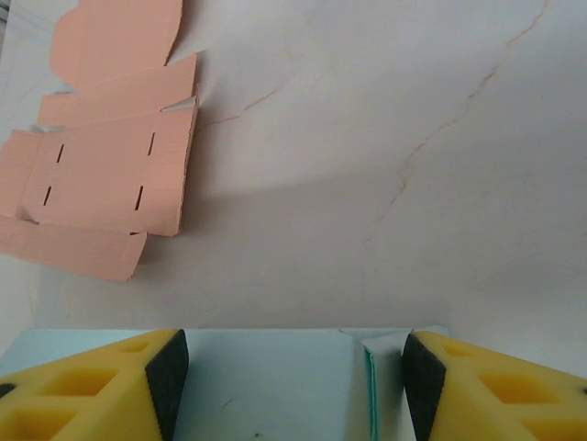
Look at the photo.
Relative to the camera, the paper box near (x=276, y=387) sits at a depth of 8 centimeters.
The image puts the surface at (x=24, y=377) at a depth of 7 centimeters.
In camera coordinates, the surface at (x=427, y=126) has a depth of 18 centimeters.
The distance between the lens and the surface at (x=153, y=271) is 27 centimeters.
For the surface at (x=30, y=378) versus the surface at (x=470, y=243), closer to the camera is the surface at (x=30, y=378).
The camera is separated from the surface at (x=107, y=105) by 34 centimeters.
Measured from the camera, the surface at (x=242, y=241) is 23 centimeters away.
